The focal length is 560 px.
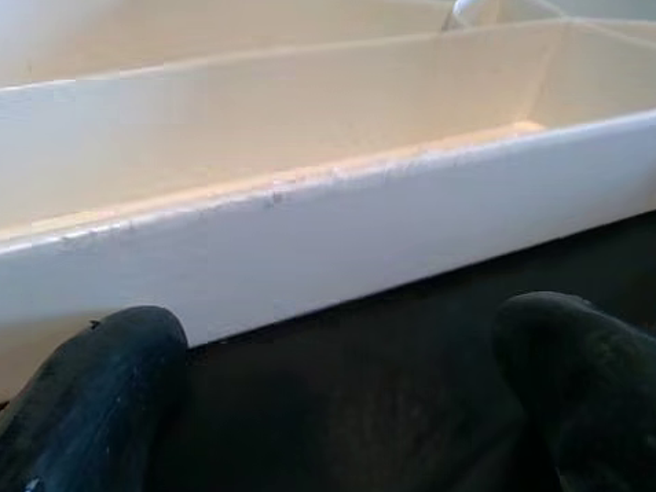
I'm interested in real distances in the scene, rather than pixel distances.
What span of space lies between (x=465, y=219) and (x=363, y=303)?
0.092 ft

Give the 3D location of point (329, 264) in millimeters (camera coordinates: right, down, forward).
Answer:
(0, 4, 105)

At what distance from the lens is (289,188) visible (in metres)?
0.090

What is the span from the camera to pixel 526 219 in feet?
0.436

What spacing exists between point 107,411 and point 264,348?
0.164 ft

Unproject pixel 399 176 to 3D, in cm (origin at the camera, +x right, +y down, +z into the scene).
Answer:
(1.3, -1.2, 10.1)

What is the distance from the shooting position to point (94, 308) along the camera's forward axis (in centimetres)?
8.5

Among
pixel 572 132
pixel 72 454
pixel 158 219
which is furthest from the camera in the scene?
pixel 572 132

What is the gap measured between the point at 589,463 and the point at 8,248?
0.082 metres

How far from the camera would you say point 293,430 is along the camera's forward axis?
10.2cm

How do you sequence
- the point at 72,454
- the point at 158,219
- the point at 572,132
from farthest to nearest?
the point at 572,132 > the point at 158,219 > the point at 72,454

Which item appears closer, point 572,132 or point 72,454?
point 72,454

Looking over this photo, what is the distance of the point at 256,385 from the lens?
105 mm

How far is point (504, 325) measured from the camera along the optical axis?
9.1cm

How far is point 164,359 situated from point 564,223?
0.108 metres

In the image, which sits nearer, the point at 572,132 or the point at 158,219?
the point at 158,219

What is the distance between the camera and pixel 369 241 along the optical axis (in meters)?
0.107

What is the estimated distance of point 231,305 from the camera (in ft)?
0.329

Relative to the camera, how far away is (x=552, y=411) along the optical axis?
8.1cm

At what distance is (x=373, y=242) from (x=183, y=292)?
3.7cm

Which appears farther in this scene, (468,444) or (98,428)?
(468,444)

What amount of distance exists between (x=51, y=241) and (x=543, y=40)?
0.575 ft

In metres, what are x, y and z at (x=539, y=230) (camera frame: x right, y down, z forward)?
(0.051, -0.004, 0.138)
